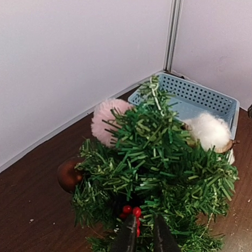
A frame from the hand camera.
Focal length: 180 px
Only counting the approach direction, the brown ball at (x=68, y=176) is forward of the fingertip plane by 9.6 cm.
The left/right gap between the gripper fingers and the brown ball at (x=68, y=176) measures 9.3 cm to the left.
